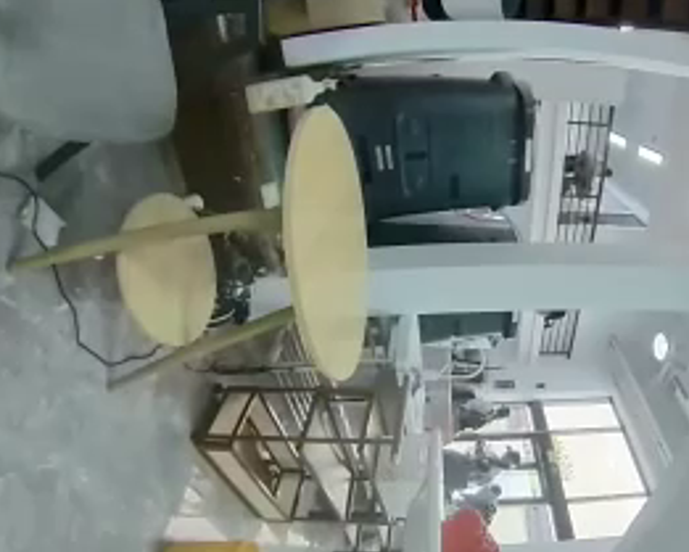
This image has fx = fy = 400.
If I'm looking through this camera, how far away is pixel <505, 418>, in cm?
654.2 cm.
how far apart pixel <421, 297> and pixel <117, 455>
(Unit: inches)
45.7 in.
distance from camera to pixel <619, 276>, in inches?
52.1 in.
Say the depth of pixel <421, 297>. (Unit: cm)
154.8 cm.
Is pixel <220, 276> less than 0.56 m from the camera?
No.
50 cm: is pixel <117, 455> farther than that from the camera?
Yes.
